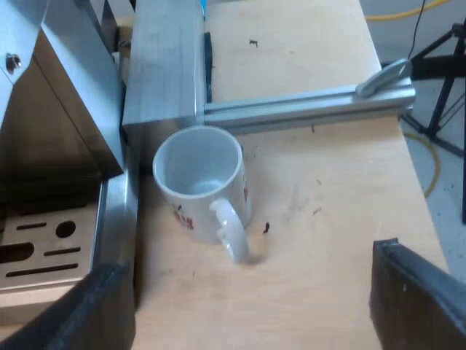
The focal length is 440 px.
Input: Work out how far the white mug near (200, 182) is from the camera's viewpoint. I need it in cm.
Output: About 46.0 centimeters.
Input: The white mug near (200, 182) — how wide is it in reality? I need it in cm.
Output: About 7.5 centimeters.
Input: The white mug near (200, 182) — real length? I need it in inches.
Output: About 4.6 inches.
